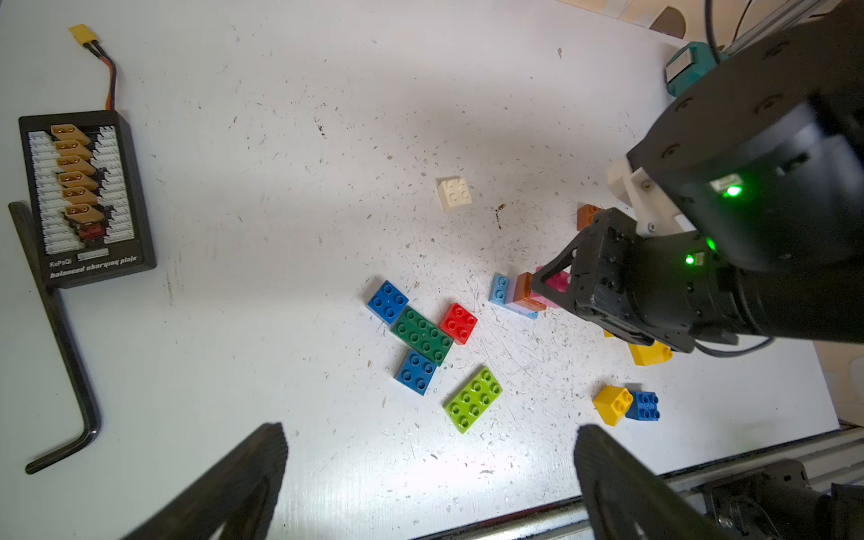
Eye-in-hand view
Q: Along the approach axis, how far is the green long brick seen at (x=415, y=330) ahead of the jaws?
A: Measured along the approach axis, the fingertips are short of the green long brick seen at (x=415, y=330) by 195 millimetres.
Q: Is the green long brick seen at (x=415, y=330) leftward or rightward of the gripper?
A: For alignment with the green long brick seen at (x=415, y=330), the direction of travel is left.
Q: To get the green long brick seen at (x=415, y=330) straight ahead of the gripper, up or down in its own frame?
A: For pointing at the green long brick seen at (x=415, y=330), the required vertical shift in the gripper's own frame is down.
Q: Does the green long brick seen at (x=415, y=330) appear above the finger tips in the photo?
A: Yes.
